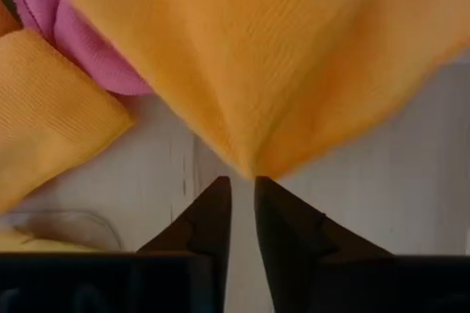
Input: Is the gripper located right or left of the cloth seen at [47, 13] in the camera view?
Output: right
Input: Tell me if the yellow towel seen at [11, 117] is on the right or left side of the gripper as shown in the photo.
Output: left
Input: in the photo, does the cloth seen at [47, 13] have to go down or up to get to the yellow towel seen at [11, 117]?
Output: down
